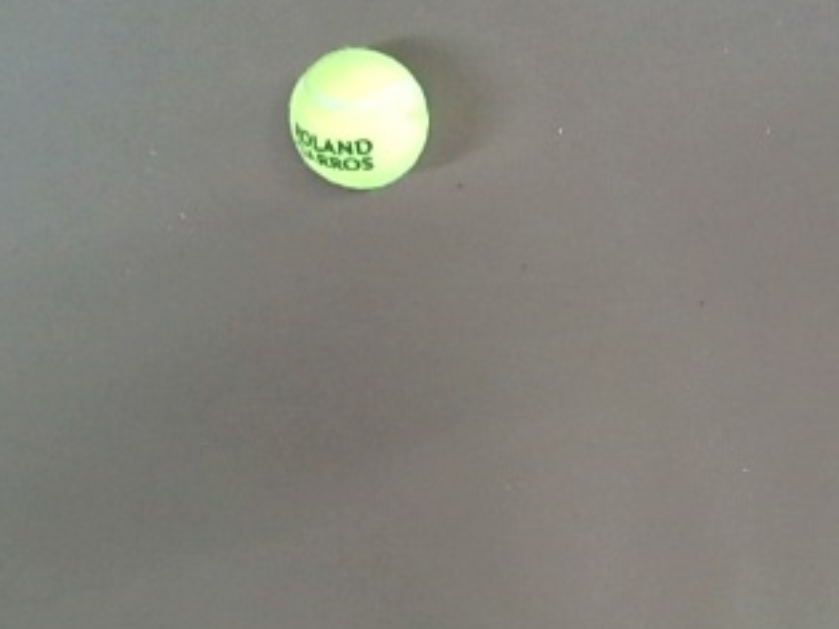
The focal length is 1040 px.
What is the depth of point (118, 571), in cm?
66.0
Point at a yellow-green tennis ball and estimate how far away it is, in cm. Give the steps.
Position in the image: (360, 110)
Edges: (359, 49), (359, 187)
Apparent size = 187 - 49 = 138 px
Physical size ~ 6.5 cm
Distance from the camera = focal length * physical size / apparent size = 1040 * 6.5 / 138 = 49.0 cm
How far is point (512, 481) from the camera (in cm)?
63.6
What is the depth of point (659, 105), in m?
0.546
